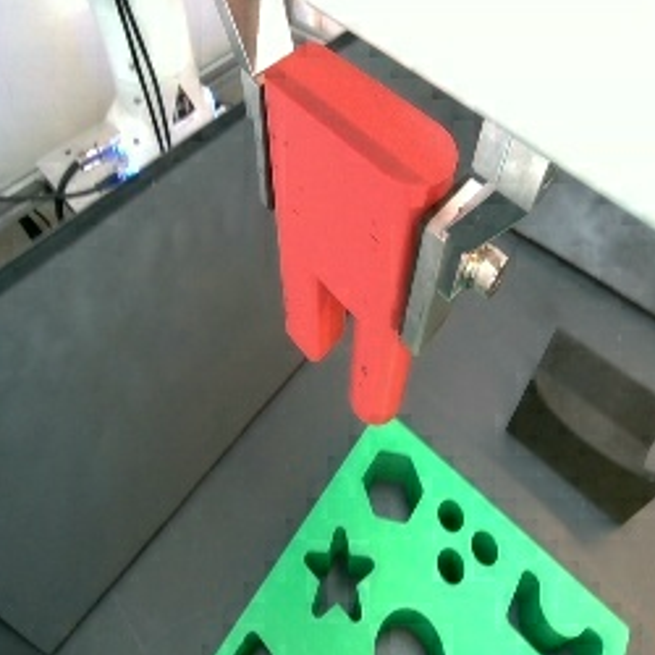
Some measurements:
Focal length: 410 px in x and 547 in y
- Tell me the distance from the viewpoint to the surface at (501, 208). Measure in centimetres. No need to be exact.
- Roughly 10 cm from the viewpoint.
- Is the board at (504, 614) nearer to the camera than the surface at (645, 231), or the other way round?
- Closer: the board at (504, 614)
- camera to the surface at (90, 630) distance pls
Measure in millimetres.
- 355 mm, roughly.
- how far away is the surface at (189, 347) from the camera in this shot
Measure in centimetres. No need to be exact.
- Somewhere near 41 cm.
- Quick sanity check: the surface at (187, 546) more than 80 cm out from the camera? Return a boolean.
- False
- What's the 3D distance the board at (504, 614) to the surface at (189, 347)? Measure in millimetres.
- About 328 mm, straight-line.
